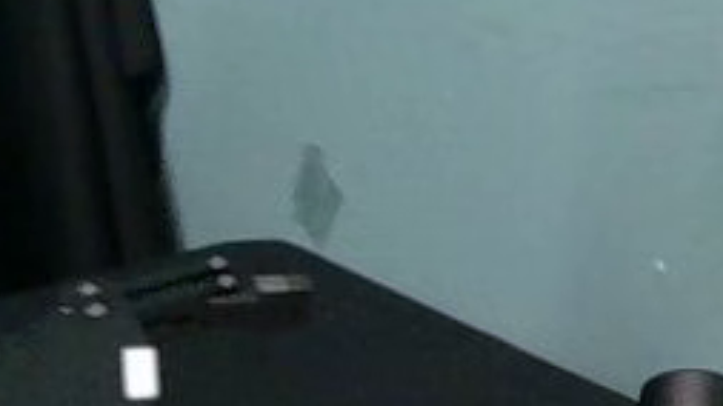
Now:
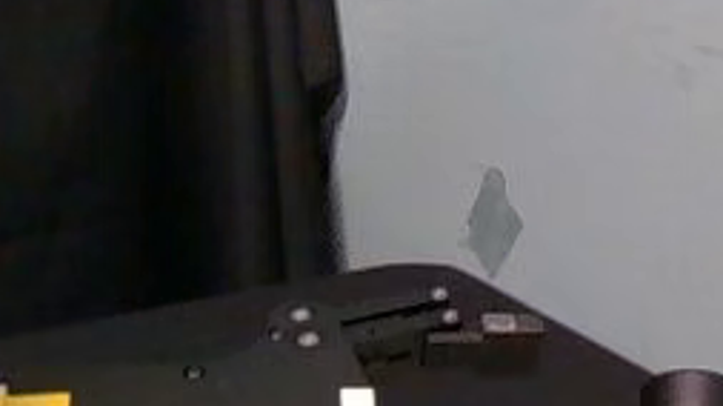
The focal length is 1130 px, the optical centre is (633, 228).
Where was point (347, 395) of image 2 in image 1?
[128, 355]
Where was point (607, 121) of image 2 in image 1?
[409, 95]
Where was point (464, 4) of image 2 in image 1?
out of view
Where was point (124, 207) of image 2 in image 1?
out of view
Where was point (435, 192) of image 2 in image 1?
[262, 172]
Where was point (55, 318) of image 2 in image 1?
out of view
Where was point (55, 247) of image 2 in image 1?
out of view
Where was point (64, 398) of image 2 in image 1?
out of view
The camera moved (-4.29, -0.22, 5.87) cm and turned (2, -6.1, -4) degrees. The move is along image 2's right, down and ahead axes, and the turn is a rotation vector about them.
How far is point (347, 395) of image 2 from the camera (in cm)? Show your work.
Match in image 1: (128, 355)
Lens distortion: small
Corrected for the turn = (128, 355) rotated by (-2, 6.1, 4) degrees = (256, 359)
Parallax in x = 256 - 347 = -91 px
Pixels from centre = 256 - 633 = -377 px
Depth = (focal length * move right - pixels from centre * move ahead) / parallax = (1130 * (-4.29) - (-377) * 5.87) / (-91) = (-4847.7 - (-2212.99)) / (-91) = -2634.71 / (-91) = 29.0 cm
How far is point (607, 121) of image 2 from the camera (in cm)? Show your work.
Match in image 1: (409, 95)
Lens distortion: small
Corrected for the turn = (409, 95) rotated by (-2, 6.1, 4) degrees = (541, 126)
Parallax in x = 541 - 607 = -66 px
Pixels from centre = 541 - 633 = -92 px
Depth = (focal length * move right - pixels from centre * move ahead) / parallax = (1130 * (-4.29) - (-92) * 5.87) / (-66) = (-4847.7 - (-540.04)) / (-66) = -4307.66 / (-66) = 65.3 cm
